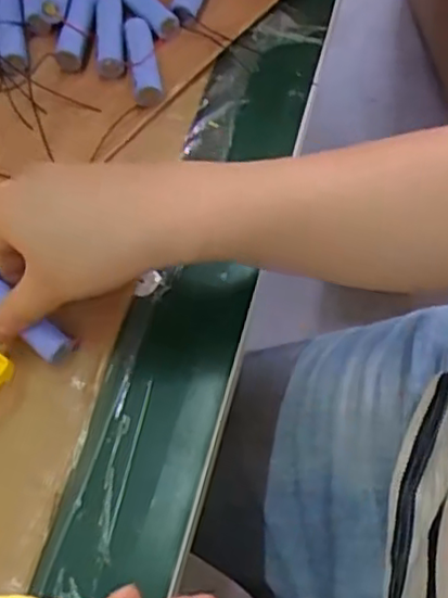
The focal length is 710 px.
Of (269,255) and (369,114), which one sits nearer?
(269,255)

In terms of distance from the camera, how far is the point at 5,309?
38.3 cm

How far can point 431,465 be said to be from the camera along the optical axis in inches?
16.81

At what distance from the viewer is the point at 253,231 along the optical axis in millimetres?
356

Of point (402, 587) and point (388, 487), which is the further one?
point (388, 487)

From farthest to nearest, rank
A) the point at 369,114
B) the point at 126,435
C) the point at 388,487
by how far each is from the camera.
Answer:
the point at 369,114
the point at 388,487
the point at 126,435

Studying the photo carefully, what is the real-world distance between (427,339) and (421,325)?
16mm

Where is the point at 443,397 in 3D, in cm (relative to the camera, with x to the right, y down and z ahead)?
(14.3, 6.5, 45.0)

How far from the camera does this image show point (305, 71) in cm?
49.8

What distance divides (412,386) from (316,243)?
15.6 cm

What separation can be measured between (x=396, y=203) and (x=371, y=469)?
182mm

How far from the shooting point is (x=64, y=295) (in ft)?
1.203

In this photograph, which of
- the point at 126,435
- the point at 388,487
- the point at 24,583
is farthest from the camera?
the point at 388,487

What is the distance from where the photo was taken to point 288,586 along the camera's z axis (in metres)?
0.481

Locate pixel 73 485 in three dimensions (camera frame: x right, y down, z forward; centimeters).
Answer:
(-7.9, 9.9, 37.9)

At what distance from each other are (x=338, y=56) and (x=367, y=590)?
1.303 m

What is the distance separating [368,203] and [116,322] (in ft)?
0.516

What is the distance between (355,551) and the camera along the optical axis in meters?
0.438

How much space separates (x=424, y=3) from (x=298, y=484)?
3.448 feet

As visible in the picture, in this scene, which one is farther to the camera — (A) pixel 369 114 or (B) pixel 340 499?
(A) pixel 369 114

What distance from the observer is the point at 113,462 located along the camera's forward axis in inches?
15.25

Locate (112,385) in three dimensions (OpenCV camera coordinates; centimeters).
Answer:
(-6.2, 4.9, 40.4)

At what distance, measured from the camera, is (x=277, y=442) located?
49.1 centimetres
